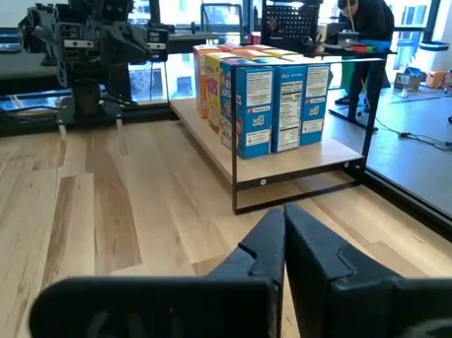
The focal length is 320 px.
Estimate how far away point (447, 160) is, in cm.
259.4
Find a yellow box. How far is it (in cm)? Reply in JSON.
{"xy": [214, 57], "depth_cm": 47.4}
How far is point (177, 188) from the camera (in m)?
0.457
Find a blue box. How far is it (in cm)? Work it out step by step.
Pixel: (315, 96)
Opposite edges: (310, 143), (318, 64)
Size in pixels = sqrt((318 - 310)^2 + (143 - 64)^2) = 79 px
Actual size: about 11.6 cm
Depth = focal length * actual size / size in pixels = 320 * 11.6 / 79 = 47.0 cm
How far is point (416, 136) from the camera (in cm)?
304.1
